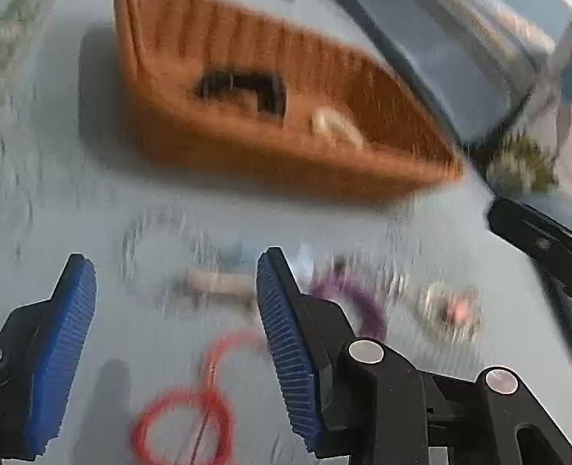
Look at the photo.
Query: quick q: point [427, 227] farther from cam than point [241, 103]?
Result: Yes.
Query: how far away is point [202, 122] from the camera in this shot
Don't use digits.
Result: Twenty-four centimetres.
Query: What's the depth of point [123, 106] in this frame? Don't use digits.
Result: Thirty-one centimetres.
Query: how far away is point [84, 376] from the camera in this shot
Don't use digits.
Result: Eighteen centimetres.
